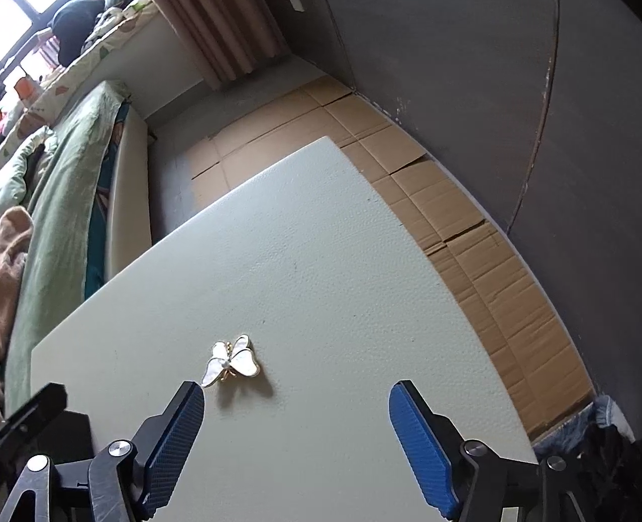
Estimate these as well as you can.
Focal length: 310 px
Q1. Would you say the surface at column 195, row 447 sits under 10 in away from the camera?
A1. Yes.

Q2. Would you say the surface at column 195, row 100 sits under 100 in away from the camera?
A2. Yes.

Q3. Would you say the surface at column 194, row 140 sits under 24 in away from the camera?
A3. No.

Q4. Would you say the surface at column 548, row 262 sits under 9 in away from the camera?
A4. No.

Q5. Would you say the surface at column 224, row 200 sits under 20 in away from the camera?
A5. Yes.

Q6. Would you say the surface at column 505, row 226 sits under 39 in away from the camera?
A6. Yes.

